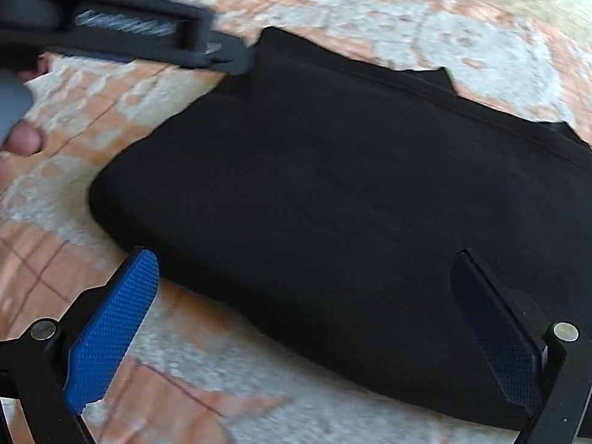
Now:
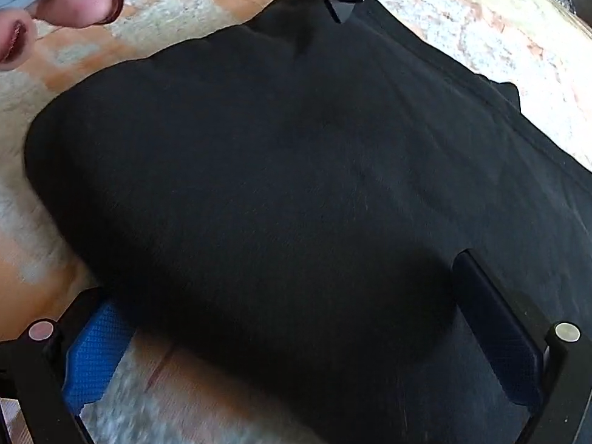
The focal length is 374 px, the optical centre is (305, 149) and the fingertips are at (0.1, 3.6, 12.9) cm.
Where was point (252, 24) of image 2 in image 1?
[217, 89]
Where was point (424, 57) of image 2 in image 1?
[354, 72]
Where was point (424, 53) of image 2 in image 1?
[353, 70]
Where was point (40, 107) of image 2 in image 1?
[93, 177]
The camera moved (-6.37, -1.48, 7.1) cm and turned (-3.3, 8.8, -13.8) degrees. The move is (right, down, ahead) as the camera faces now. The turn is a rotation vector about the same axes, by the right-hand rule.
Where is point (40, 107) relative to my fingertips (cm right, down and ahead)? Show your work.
In image 1: (93, 177)
Lens distortion: too large to triangulate
Estimated depth ≈ 12.7 cm
Right of the camera ≈ -11.1 cm
Down from the camera ≈ -1.7 cm
From the fingertips = (right, down, depth) - fingertips = (-11.1, -1.7, 12.7) - (0.1, 3.6, 12.9) = (-11.2, -5.3, -0.2) cm
Would the fingertips close on that exact spot? no
